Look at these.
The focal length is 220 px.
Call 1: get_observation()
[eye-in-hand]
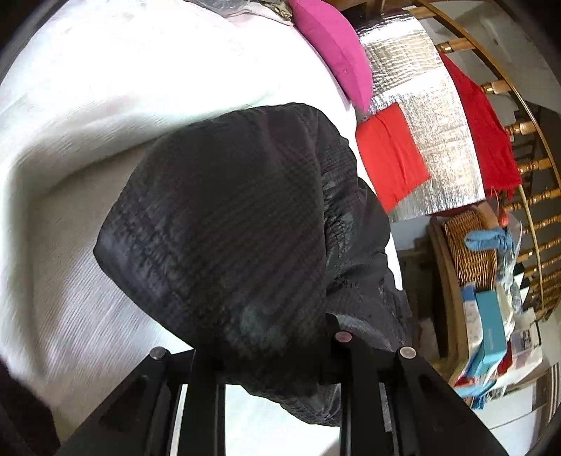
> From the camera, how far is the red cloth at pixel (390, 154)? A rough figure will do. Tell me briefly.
Somewhere near 31 inches.
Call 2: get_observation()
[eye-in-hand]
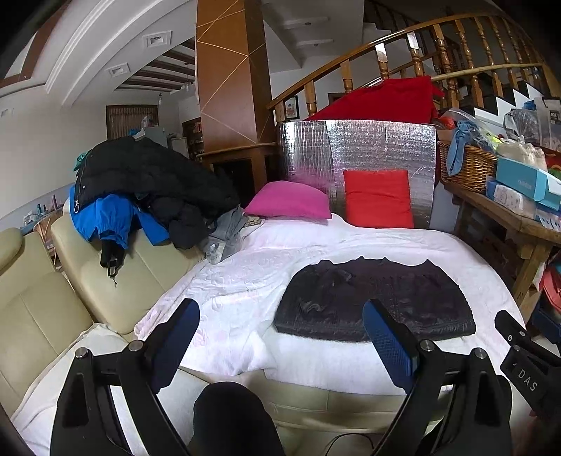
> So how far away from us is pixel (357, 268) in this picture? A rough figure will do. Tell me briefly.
25 inches.
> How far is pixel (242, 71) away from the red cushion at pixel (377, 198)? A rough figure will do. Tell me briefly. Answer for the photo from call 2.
Just about 43 inches.
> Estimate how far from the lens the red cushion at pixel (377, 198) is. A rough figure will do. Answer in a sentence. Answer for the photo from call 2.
It's 44 inches away.
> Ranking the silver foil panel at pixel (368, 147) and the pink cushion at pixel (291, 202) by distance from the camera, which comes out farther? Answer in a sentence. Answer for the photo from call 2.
The farther one is the silver foil panel.
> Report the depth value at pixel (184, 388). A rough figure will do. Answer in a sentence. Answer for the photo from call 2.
I'd say 16 inches.
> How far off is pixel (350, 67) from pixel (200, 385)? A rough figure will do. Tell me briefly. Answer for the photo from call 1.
About 25 inches apart.
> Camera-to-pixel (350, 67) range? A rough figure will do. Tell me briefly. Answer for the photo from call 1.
16 inches, roughly.
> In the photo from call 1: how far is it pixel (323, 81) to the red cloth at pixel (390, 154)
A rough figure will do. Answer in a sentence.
It's about 19 inches.
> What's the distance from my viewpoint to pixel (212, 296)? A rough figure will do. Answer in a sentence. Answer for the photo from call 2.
I'd estimate 27 inches.
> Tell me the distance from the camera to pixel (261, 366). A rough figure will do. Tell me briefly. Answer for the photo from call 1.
Roughly 3 inches.
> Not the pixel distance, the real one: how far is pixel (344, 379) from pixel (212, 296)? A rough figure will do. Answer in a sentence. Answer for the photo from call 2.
That's roughly 19 inches.
